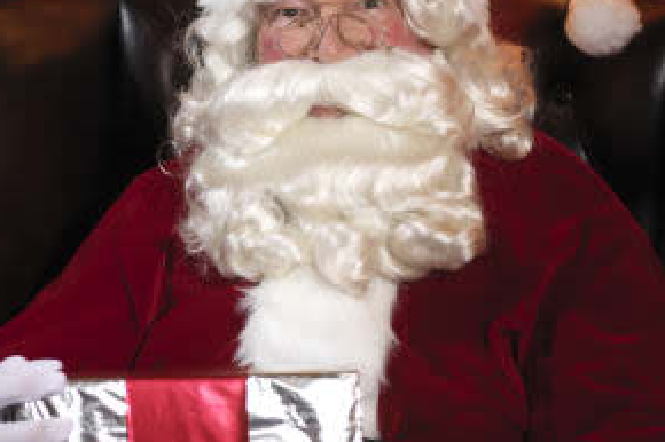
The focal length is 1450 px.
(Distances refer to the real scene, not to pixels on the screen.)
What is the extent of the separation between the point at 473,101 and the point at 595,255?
0.31 metres

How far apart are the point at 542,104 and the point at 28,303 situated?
2.92 feet

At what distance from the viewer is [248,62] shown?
7.64ft

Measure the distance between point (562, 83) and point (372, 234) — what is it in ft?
1.81

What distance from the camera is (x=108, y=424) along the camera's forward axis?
1.46 metres

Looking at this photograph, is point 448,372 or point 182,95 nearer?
point 448,372

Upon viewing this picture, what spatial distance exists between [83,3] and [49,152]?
0.28 meters

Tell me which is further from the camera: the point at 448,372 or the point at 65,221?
the point at 65,221

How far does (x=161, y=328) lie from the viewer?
208 centimetres

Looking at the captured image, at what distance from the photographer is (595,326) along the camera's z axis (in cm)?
192

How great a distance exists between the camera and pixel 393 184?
6.65 feet

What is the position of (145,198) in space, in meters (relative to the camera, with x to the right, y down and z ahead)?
(-0.29, -0.04, 2.26)

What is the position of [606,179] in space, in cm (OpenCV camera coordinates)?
(44, -7, 231)

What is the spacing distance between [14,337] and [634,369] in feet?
2.81

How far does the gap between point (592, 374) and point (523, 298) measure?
0.19 m

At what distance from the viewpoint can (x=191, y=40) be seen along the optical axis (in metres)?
2.40

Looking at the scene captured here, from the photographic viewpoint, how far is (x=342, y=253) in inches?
78.3

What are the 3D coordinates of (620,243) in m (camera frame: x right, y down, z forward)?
(0.39, 0.03, 1.99)

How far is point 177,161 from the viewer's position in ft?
7.68

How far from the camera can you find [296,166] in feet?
6.85

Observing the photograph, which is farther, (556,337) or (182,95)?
(182,95)
